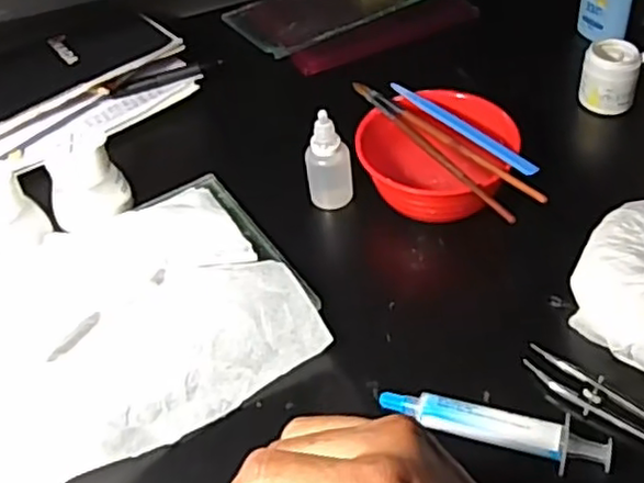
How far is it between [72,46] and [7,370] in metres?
0.300

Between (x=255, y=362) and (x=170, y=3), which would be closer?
(x=255, y=362)

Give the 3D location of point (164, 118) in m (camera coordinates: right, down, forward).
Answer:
(-0.130, -0.107, 0.606)

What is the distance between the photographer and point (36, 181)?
0.503m

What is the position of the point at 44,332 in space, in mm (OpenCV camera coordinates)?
(-153, 46, 438)

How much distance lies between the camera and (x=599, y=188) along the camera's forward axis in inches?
22.49

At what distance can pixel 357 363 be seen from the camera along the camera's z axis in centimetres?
42.1

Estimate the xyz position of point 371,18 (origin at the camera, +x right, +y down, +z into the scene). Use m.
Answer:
(0.048, -0.219, 0.658)

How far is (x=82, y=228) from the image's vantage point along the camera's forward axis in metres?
0.510

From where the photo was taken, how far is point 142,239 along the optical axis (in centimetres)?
47.9

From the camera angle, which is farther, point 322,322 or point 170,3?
point 170,3

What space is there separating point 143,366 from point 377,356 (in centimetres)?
13.0

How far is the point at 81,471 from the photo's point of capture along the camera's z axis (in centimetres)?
38.8

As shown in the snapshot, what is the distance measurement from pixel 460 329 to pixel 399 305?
0.132ft

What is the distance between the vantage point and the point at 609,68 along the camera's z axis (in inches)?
20.69

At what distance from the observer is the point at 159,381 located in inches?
16.47

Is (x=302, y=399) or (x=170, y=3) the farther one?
(x=170, y=3)

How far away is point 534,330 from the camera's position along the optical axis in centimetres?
42.1

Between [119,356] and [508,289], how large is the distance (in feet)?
0.757

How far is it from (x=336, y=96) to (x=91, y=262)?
0.826 feet

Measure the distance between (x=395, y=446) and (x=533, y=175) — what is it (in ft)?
0.740
